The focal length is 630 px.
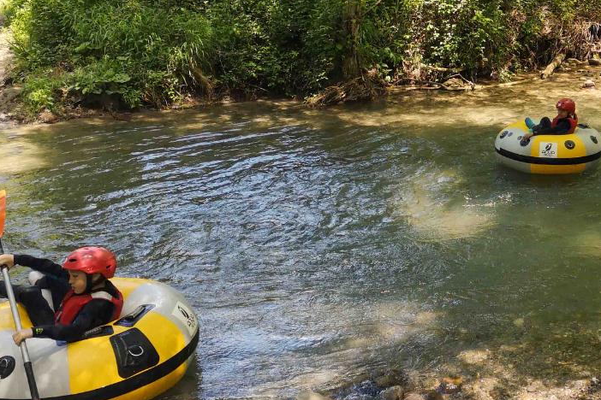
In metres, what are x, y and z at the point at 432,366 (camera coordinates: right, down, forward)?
(0.92, 1.16, 4.44)

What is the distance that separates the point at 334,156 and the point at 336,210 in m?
1.95

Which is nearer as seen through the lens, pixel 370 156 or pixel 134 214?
pixel 134 214

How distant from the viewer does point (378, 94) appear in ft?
40.8

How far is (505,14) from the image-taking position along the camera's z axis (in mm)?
13262

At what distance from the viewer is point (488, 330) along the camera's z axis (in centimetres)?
484

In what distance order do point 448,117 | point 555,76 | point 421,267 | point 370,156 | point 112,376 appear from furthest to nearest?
point 555,76, point 448,117, point 370,156, point 421,267, point 112,376

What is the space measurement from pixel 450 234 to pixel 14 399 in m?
4.34

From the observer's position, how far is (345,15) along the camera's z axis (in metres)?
11.7

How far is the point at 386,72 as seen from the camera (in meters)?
12.6

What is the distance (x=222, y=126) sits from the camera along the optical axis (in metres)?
10.6

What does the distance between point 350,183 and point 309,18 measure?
542 centimetres

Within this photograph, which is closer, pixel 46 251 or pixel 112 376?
pixel 112 376

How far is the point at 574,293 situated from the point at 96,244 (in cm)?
460

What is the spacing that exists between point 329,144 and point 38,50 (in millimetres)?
6617

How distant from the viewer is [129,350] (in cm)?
395

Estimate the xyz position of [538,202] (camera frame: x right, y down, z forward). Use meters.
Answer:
(2.73, 0.03, 7.24)

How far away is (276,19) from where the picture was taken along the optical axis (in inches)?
486

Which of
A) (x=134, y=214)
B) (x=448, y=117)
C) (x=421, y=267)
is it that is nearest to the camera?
(x=421, y=267)

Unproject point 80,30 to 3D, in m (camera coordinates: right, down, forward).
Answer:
(-4.23, -3.27, 12.13)

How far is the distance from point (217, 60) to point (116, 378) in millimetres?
9049

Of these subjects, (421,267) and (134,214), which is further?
(134,214)

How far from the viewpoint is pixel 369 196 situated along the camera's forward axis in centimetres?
760
